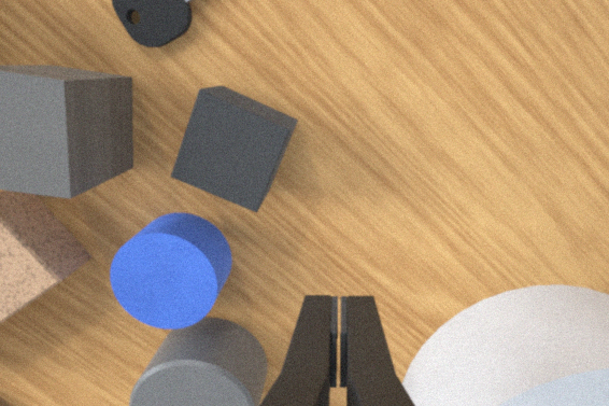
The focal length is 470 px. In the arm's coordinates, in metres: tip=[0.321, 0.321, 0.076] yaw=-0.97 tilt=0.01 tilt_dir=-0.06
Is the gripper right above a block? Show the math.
Block: at (62, 128)
Spot straight below the gripper: (339, 239)
Error right in the image ≈ -0.065 m
Error up in the image ≈ 0.041 m
Image right, in the arm's axes = (cos(yaw), sin(yaw)) = (cos(-0.97), sin(-0.97)) = (0.565, -0.825)
Image up, in the arm's axes = (-sin(yaw), cos(yaw)) = (0.825, 0.565)
Move = error right · image right + error up · image up = -0.065 · (0.565, -0.825) + 0.041 · (0.825, 0.565) = (-0.003, 0.077) m
Goal = tip + move = (0.321, 0.321) + (-0.003, 0.077) = (0.318, 0.398) m
Distance to move = √((-0.003)² + 0.077²) = 0.077 m
Lined up (within 0.02 m)? 0.077 ≥ 0.02, so no
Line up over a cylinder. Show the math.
Cylinder: at (171, 270)
Spot straight below the gripper: (339, 239)
Error right in the image ≈ -0.051 m
Error up in the image ≈ -0.003 m
Image right, in the arm's axes = (cos(yaw), sin(yaw)) = (cos(-0.97), sin(-0.97)) = (0.565, -0.825)
Image up, in the arm's axes = (-sin(yaw), cos(yaw)) = (0.825, 0.565)
Move = error right · image right + error up · image up = -0.051 · (0.565, -0.825) + (-0.003) · (0.825, 0.565) = (-0.031, 0.040) m
Goal = tip + move = (0.321, 0.321) + (-0.031, 0.040) = (0.290, 0.361) m
Distance to move = √((-0.031)² + 0.040²) = 0.051 m
Already lined up (within 0.02 m)? 0.051 ≥ 0.02, so no
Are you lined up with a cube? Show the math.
Cube: at (232, 147)
Spot straight below the gripper: (339, 239)
Error right in the image ≈ -0.028 m
Error up in the image ≈ 0.035 m
Image right, in the arm's axes = (cos(yaw), sin(yaw)) = (cos(-0.97), sin(-0.97)) = (0.565, -0.825)
Image up, in the arm's axes = (-sin(yaw), cos(yaw)) = (0.825, 0.565)
Move = error right · image right + error up · image up = -0.028 · (0.565, -0.825) + 0.035 · (0.825, 0.565) = (0.013, 0.043) m
Goal = tip + move = (0.321, 0.321) + (0.013, 0.043) = (0.334, 0.364) m
Distance to move = √(0.013² + 0.043²) = 0.045 m
Lined up (within 0.02 m)? 0.045 ≥ 0.02, so no
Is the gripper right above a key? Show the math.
Key: at (157, 5)
Spot straight below the gripper: (339, 239)
Error right in the image ≈ -0.052 m
Error up in the image ≈ 0.071 m
Image right, in the arm's axes = (cos(yaw), sin(yaw)) = (cos(-0.97), sin(-0.97)) = (0.565, -0.825)
Image up, in the arm's axes = (-sin(yaw), cos(yaw)) = (0.825, 0.565)
Move = error right · image right + error up · image up = -0.052 · (0.565, -0.825) + 0.071 · (0.825, 0.565) = (0.029, 0.083) m
Goal = tip + move = (0.321, 0.321) + (0.029, 0.083) = (0.350, 0.404) m
Distance to move = √(0.029² + 0.083²) = 0.088 m
Lined up (within 0.02 m)? 0.088 ≥ 0.02, so no
